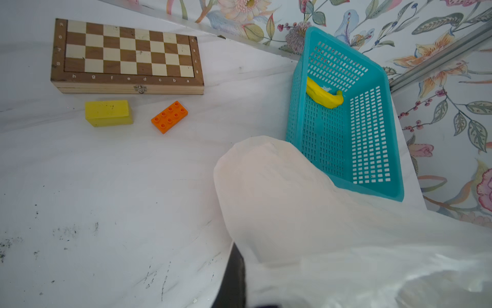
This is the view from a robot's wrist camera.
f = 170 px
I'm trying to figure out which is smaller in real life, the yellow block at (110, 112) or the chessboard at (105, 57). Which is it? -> The yellow block.
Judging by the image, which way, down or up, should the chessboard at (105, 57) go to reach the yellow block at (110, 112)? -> Down.
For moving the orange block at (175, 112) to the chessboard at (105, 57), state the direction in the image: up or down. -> Up.
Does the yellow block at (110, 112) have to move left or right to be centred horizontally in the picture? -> Right.
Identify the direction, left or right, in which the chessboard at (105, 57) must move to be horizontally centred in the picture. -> Right.
